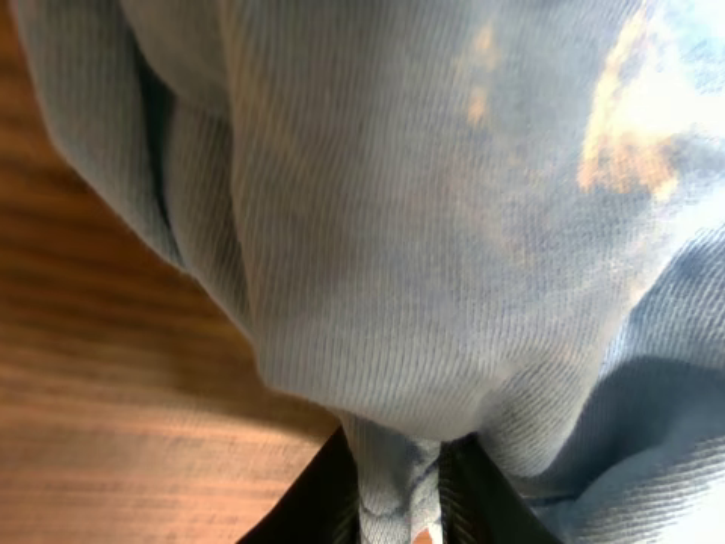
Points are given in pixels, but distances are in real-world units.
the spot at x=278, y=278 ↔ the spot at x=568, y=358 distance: 1.8in.
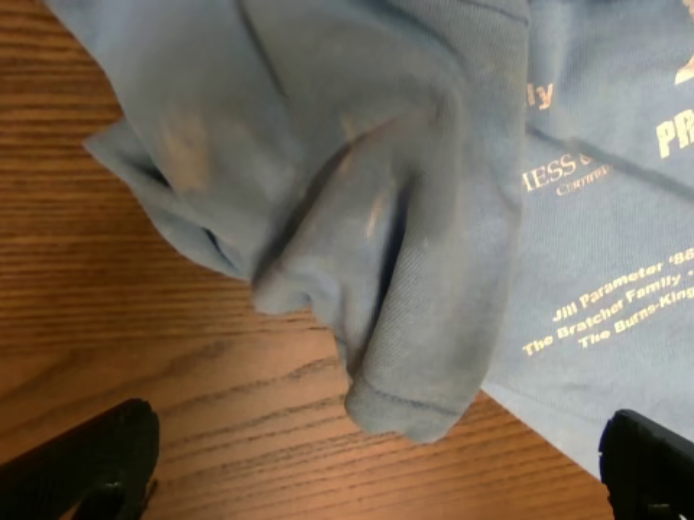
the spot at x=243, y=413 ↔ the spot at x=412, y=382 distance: 3.1in.
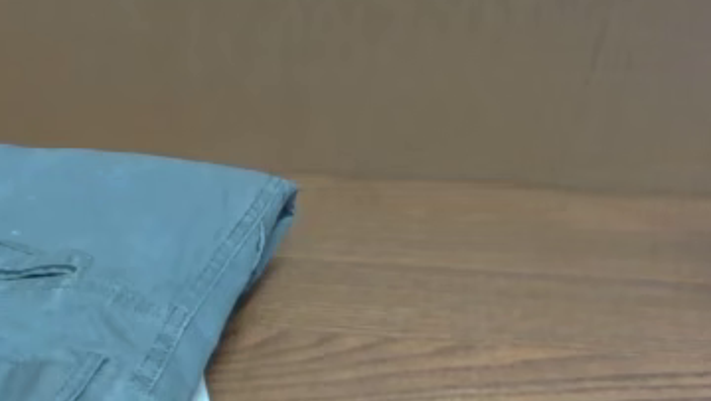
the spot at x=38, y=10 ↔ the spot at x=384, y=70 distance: 11.8in.
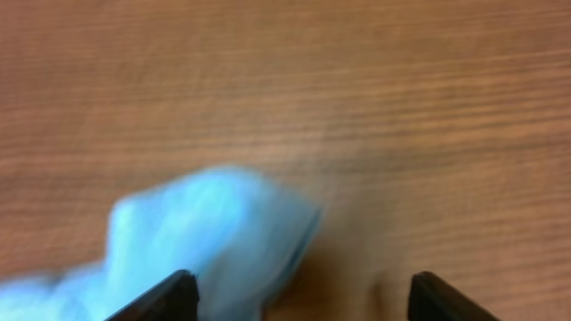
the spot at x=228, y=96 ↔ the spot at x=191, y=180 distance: 1.5in.
